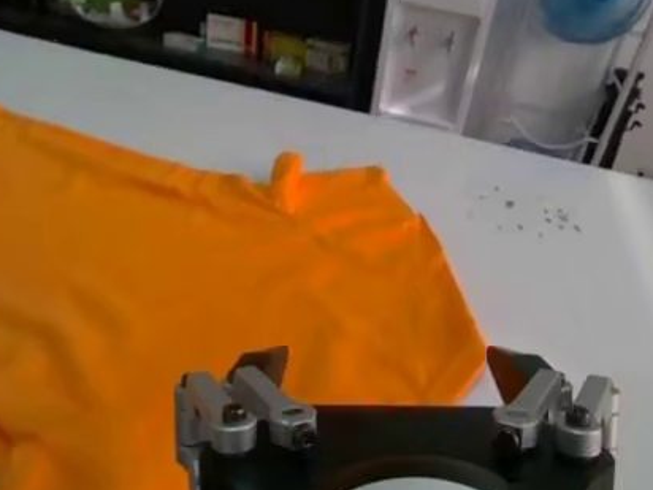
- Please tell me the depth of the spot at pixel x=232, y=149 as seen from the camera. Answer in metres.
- 0.560 m
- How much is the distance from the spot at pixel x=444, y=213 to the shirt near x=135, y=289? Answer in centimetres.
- 28.7 cm
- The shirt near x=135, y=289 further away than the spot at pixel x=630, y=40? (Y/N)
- N
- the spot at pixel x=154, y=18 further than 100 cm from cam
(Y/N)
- Y
